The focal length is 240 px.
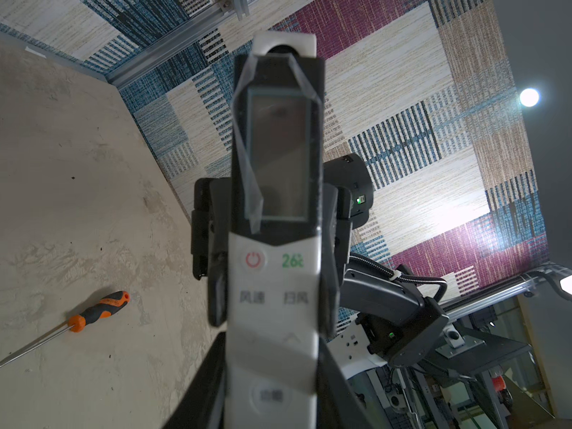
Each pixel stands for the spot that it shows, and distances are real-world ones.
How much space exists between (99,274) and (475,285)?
1.009 m

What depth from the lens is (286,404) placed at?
0.072 m

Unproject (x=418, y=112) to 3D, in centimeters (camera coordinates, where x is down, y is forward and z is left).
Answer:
(-26.2, 67.6, -35.9)

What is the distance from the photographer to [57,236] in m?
0.302

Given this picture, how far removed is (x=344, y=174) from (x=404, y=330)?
0.272 meters

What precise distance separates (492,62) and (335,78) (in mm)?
407

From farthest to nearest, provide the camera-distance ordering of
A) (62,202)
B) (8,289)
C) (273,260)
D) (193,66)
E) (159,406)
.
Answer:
1. (193,66)
2. (159,406)
3. (62,202)
4. (8,289)
5. (273,260)

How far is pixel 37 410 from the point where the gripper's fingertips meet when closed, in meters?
0.298

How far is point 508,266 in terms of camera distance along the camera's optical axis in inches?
31.81

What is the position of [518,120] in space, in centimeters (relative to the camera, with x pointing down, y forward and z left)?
(-24.1, 69.8, -63.2)

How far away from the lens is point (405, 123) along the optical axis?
2.234ft

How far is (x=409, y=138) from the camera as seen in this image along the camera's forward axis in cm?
69.1

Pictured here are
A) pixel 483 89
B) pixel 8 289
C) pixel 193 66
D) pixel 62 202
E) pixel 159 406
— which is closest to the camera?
pixel 8 289

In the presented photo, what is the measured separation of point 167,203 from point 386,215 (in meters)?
0.627

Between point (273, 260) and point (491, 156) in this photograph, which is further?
point (491, 156)

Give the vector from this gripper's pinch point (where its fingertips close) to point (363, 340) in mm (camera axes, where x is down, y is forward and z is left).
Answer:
(149, 325, -137)

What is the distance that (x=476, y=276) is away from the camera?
80.9cm

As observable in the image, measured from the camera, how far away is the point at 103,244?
1.205 ft

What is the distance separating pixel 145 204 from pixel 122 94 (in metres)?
0.348

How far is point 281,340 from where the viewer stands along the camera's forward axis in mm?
72

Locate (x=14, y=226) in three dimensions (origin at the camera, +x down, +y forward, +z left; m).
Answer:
(0.013, 0.257, 0.319)

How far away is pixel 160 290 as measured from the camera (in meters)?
0.456

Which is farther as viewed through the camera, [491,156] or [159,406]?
[491,156]

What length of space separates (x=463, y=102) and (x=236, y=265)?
83.6 cm

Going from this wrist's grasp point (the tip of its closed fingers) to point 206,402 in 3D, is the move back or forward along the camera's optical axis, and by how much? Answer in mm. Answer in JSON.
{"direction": "back", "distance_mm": 32}

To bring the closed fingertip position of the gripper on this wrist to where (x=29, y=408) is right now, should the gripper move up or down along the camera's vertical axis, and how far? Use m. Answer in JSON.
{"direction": "down", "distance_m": 0.126}
